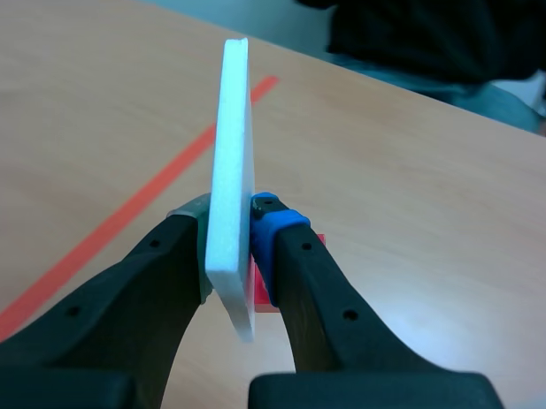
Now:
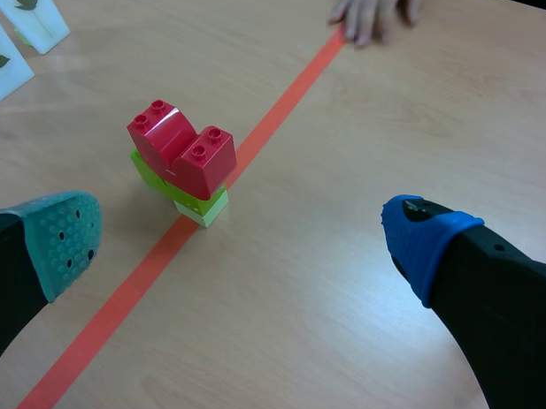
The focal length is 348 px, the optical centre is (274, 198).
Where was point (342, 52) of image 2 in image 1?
hidden
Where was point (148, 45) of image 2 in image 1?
[38, 112]
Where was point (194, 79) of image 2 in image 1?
[77, 148]
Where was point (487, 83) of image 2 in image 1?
[365, 157]
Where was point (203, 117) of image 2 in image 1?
[77, 185]
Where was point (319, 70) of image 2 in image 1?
[208, 142]
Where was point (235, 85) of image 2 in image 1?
[119, 154]
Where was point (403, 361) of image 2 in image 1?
out of view
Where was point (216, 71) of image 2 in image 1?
[102, 141]
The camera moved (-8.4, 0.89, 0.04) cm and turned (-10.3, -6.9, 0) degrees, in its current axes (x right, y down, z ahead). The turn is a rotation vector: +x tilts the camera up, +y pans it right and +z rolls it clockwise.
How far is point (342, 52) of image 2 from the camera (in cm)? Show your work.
Same point in image 1: hidden, so can't triangulate
Estimated depth ≈ 42.4 cm
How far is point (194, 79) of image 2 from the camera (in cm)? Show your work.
Same point in image 1: (77, 148)
Lens distortion: small
Corrected for the turn = (77, 148) rotated by (10.3, 6.9, 0) degrees = (122, 87)
Disparity in x = 122 - 194 = -72 px
Pixels from centre = 122 - 274 = -152 px
Depth = (focal length × move right - pixels from centre × move ahead) / disparity = (348 × (-8.4) - (-152) × 0.04) / (-72) = (-2923.2 - (-6.08)) / (-72) = -2917.12 / (-72) = 40.5 cm
